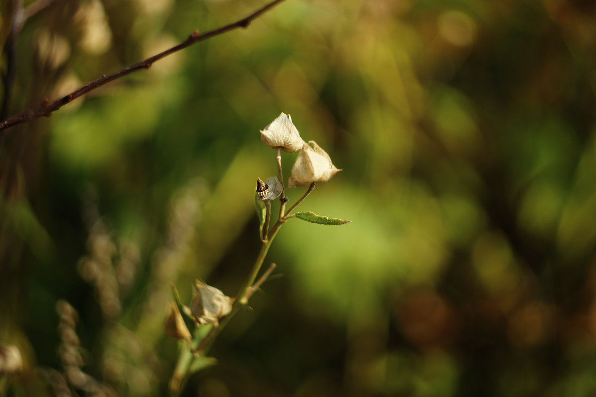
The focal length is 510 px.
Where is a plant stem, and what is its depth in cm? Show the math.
Position in the image: (283, 187)
Edge pixels: (278, 148), (282, 217)
Apparent size = sqrt((282 - 278)**2 + (217 - 148)**2) = 69 px
Physical size ~ 2.0 cm
Distance = focal length * physical size / apparent size = 510 * 2.0 / 69 = 14.8 cm
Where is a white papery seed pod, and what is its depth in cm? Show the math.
Position in the image: (312, 166)
Edge pixels: (288, 185), (328, 154)
Apparent size = sqrt((328 - 288)**2 + (185 - 154)**2) = 51 px
Physical size ~ 1.4 cm
Distance = focal length * physical size / apparent size = 510 * 1.4 / 51 = 14.0 cm
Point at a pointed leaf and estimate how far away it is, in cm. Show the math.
Position in the image: (320, 218)
Edge pixels: (295, 215), (351, 221)
Apparent size = sqrt((351 - 295)**2 + (221 - 215)**2) = 56 px
Physical size ~ 1.6 cm
Distance = focal length * physical size / apparent size = 510 * 1.6 / 56 = 14.6 cm
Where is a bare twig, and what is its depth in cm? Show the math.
Position in the image: (260, 281)
Edge pixels: (245, 298), (274, 263)
Apparent size = sqrt((274 - 245)**2 + (298 - 263)**2) = 45 px
Physical size ~ 1.4 cm
Distance = focal length * physical size / apparent size = 510 * 1.4 / 45 = 15.9 cm
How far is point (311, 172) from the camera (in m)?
0.14
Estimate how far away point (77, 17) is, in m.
0.20
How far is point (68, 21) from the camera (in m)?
0.20
